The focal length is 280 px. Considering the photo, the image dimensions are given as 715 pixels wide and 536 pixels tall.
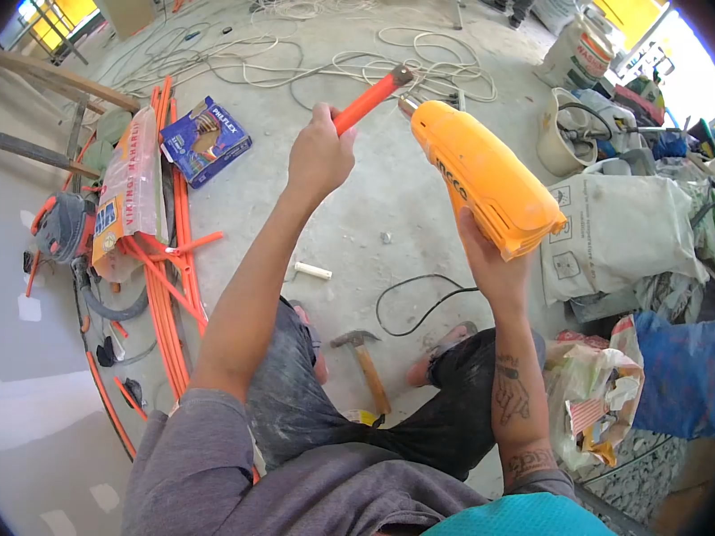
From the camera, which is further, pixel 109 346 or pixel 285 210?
pixel 109 346

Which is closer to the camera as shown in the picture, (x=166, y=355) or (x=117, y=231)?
(x=117, y=231)

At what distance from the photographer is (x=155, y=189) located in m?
0.631

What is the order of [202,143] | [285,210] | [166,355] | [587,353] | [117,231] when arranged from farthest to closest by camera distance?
[202,143] → [166,355] → [117,231] → [587,353] → [285,210]

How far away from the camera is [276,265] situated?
0.301 metres

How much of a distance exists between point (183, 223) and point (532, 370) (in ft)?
3.248

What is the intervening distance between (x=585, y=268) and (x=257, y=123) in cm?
120.6

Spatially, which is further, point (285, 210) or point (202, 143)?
point (202, 143)

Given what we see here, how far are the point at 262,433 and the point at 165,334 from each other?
55.9 centimetres

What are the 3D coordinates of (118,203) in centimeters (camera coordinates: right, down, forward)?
(-65.7, -18.7, 53.2)

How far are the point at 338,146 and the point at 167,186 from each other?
0.838 metres

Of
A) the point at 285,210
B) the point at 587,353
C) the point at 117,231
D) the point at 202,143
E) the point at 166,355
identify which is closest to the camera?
the point at 285,210

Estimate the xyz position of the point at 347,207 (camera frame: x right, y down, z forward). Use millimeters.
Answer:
(-29, -188, 841)

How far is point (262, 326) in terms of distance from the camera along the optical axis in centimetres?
30.6

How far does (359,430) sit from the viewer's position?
42.9cm

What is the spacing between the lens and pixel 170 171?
810 mm

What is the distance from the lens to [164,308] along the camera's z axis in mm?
708

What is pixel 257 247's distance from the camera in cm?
29.3

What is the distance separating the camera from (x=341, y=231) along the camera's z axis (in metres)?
0.822

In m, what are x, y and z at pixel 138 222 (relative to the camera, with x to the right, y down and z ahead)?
(-0.583, -0.129, 0.558)

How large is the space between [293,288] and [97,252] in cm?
62.7

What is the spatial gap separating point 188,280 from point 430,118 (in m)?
0.797

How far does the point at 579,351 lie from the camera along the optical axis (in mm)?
394
